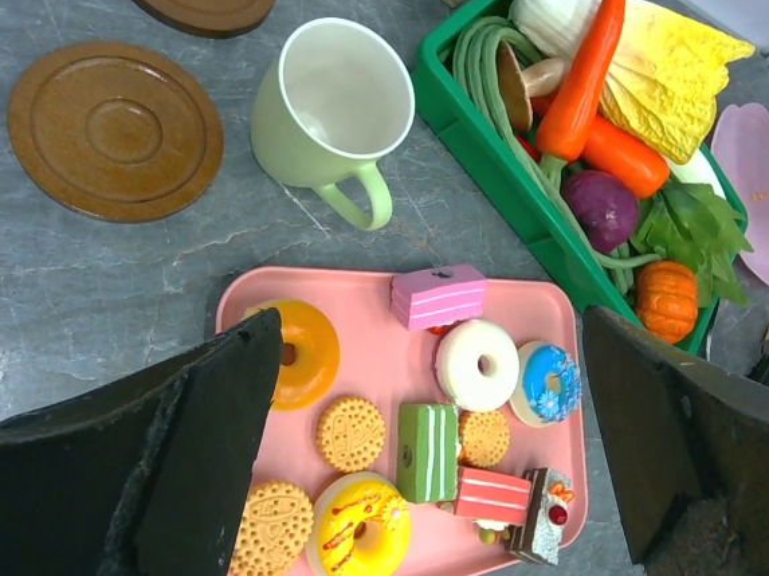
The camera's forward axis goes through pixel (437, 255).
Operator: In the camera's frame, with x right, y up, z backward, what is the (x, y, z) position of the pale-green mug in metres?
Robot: -0.067, 0.104, -0.349
